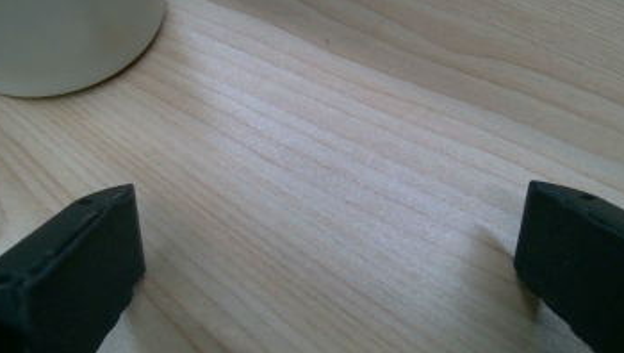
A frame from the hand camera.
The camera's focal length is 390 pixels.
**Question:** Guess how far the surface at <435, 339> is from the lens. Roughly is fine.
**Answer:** Estimated at 9 centimetres.

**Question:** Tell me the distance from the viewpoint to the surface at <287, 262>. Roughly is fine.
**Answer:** 10 centimetres.

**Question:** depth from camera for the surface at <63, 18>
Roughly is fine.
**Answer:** Depth: 9 centimetres.

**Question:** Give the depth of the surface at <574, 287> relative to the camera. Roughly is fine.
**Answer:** It's about 7 centimetres away.

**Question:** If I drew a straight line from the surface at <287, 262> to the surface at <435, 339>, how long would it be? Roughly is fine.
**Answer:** Approximately 4 centimetres.

